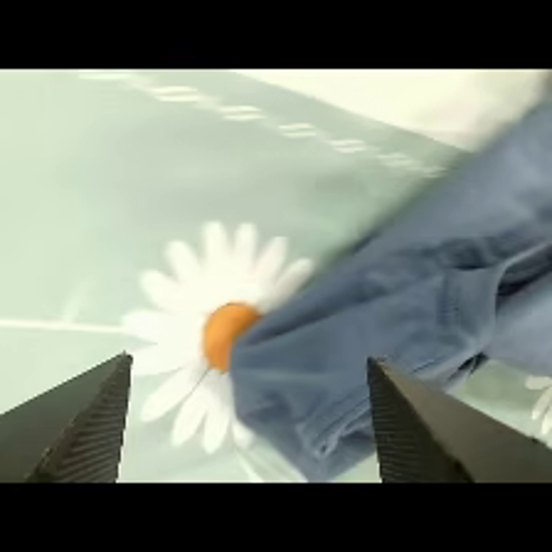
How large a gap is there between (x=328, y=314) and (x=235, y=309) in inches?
2.07

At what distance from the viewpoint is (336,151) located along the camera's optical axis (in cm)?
32.7

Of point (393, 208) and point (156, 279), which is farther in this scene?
point (393, 208)

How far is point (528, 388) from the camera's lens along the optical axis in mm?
442

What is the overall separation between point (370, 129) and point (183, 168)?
120mm

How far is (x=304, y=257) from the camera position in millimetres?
324

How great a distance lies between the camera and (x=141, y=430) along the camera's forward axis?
0.937 feet

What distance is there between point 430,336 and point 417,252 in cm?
5.1

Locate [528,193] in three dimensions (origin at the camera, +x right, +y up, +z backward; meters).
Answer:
(0.182, 0.062, -0.397)

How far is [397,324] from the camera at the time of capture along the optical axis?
1.078ft

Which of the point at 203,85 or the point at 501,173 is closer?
the point at 203,85

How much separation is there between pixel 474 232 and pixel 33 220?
265mm

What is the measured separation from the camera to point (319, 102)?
1.043ft

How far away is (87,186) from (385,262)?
16.9 centimetres

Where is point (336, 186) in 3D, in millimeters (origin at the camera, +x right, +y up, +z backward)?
(44, 55, -330)

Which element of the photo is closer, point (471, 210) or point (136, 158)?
point (136, 158)

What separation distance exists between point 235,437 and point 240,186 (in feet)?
0.432

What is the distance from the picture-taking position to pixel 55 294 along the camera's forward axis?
25.7cm

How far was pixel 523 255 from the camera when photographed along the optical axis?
0.389m

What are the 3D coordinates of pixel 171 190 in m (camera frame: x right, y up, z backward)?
(-0.041, 0.045, -0.280)

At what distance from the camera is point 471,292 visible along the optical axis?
1.118 ft
